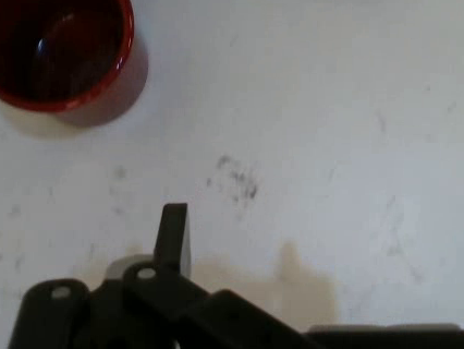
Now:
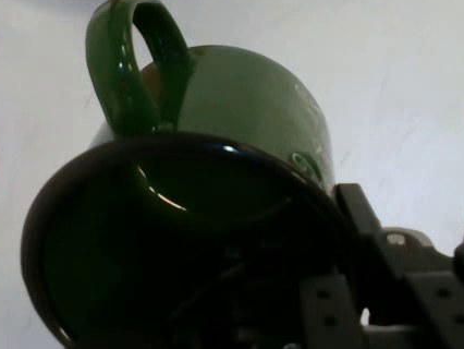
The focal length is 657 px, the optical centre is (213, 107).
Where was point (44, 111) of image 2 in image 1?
[195, 45]
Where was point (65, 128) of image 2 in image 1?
[213, 61]
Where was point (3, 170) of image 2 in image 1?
[156, 90]
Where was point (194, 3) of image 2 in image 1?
out of view
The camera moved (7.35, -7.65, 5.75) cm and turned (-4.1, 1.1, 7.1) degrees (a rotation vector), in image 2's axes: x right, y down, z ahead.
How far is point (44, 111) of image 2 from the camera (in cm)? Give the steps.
In image 1: (195, 45)
Lens distortion: small
Without the rotation = (195, 45) rotated by (4.1, -1.1, -7.1) degrees = (172, 1)
Shift in x = 172 − 44 = 128 px
Pixels from centre = 172 − 213 = -41 px
Depth = (focal length × move right − pixels from centre × move ahead) ÷ shift = (657 × 7.35 − (-41) × 5.75) ÷ 128 = (4828.95 − (-235.75)) ÷ 128 = 5064.7 ÷ 128 = 39.6 cm
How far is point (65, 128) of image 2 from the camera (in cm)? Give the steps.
In image 1: (213, 61)
Lens distortion: small
Without the rotation = (213, 61) rotated by (4.1, -1.1, -7.1) degrees = (192, 15)
Shift in x = 192 − 65 = 127 px
Pixels from centre = 192 − 213 = -21 px
Depth = (focal length × move right − pixels from centre × move ahead) ÷ shift = (657 × 7.35 − (-21) × 5.75) ÷ 127 = (4828.95 − (-120.75)) ÷ 127 = 4949.7 ÷ 127 = 39.0 cm
